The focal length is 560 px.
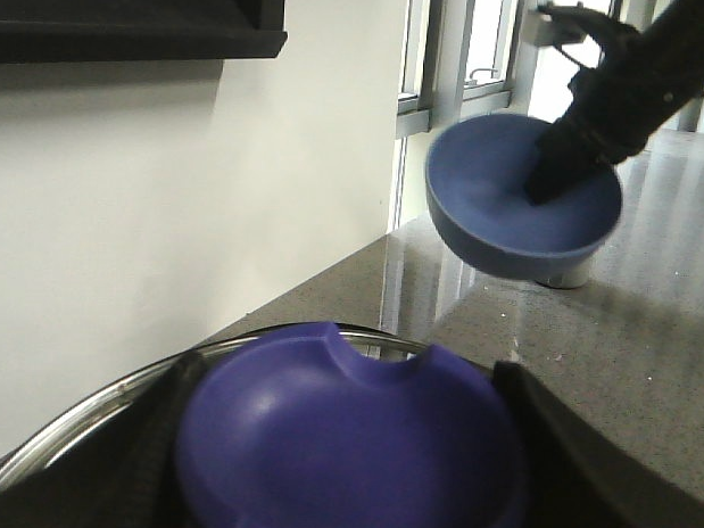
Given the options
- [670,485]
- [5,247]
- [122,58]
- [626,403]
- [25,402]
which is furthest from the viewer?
[626,403]

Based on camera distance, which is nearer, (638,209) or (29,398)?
(29,398)

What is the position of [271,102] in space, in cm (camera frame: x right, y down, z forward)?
(-8.5, -16.9, 58.4)

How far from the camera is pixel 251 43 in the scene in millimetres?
452

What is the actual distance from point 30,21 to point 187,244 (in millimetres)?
262

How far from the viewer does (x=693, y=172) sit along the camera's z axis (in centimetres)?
144.7

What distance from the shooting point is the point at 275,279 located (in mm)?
687

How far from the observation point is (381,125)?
0.81m

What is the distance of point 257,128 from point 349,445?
52.3cm

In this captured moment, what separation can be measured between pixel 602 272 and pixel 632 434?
0.37m

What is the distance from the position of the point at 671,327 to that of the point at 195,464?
74.2 centimetres

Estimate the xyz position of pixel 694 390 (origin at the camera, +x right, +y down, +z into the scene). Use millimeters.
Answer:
(346, 128, 578)

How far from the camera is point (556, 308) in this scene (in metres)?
0.72

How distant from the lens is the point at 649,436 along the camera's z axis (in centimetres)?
51.1

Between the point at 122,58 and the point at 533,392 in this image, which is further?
the point at 122,58

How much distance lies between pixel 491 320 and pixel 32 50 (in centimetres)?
54.4

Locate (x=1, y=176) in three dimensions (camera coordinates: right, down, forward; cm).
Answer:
(-23.2, -5.8, 37.4)

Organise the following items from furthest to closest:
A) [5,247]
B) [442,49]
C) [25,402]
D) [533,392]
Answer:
[442,49], [25,402], [5,247], [533,392]

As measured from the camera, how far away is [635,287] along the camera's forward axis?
0.79m

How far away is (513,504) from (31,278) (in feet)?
1.38

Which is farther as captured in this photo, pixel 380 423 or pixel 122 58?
pixel 122 58

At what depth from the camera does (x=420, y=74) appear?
1594mm

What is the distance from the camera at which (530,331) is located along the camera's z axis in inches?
26.28
